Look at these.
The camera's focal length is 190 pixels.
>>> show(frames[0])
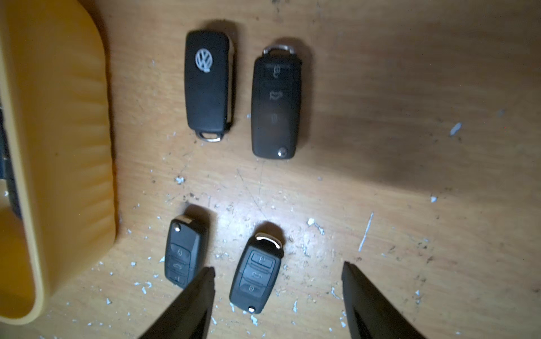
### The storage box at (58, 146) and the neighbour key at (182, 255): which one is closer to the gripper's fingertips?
neighbour key

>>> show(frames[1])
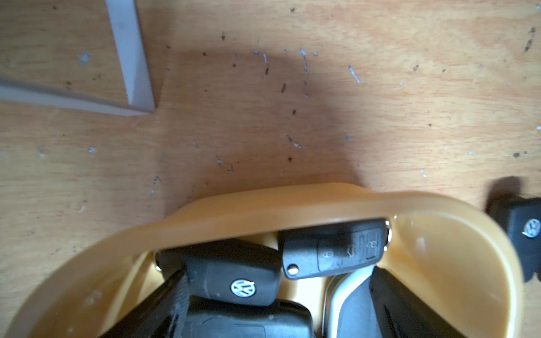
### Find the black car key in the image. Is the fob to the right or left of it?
left

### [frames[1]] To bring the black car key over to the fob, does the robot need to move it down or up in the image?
down

